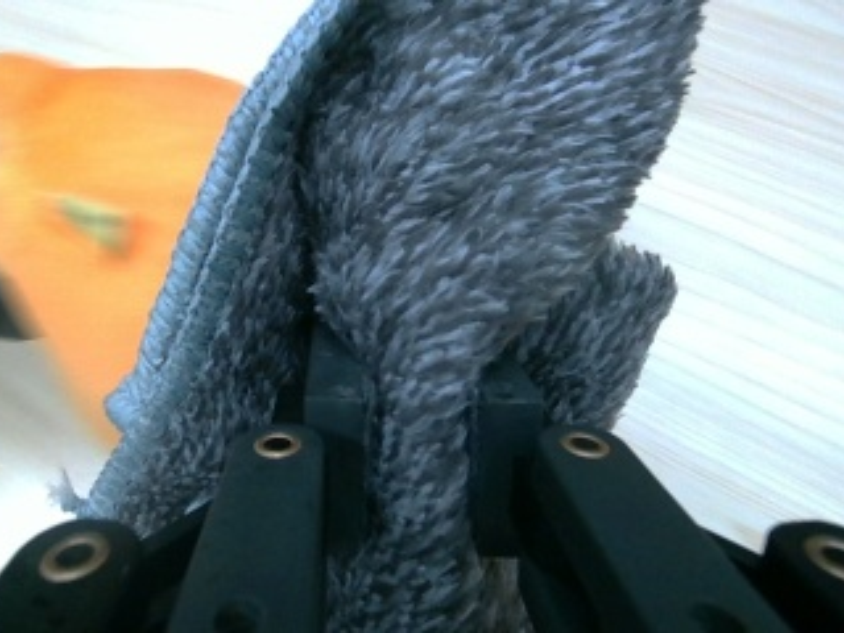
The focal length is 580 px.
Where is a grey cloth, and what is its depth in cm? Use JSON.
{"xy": [465, 225], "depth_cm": 7.5}
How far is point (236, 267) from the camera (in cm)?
8.1
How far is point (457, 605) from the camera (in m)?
0.079
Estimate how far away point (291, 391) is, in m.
0.091
